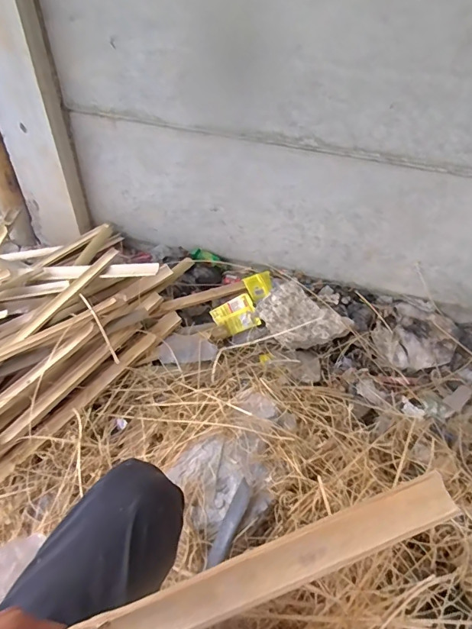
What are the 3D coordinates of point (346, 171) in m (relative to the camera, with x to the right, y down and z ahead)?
(0.268, -0.348, 1.032)

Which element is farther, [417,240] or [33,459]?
[417,240]

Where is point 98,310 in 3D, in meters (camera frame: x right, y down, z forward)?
(-0.329, -0.010, 1.020)

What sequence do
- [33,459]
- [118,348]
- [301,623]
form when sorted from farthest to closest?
[118,348], [33,459], [301,623]

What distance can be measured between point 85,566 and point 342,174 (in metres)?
0.952

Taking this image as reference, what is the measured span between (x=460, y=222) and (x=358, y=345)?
1.280 feet

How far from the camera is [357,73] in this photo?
89.4 centimetres

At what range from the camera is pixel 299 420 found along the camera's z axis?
910 millimetres

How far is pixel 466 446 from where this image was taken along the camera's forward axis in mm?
944

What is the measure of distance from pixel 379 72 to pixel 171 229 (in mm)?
687

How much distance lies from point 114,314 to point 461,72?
90.7cm

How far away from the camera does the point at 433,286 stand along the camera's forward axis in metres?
1.177

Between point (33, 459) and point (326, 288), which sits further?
point (326, 288)

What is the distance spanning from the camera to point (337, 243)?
1177 mm

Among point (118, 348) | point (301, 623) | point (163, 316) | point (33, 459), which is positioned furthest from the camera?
point (163, 316)

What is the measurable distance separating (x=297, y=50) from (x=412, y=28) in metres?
0.223

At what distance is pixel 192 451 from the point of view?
0.862 metres

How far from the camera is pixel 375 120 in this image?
93.9 centimetres

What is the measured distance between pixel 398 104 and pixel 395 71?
6.5 cm

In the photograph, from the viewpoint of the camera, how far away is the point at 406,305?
1.211 m

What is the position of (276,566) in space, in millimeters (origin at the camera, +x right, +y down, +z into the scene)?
(32, 199, 335)

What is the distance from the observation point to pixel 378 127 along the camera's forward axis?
3.111ft

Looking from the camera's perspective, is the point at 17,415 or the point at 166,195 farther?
the point at 166,195
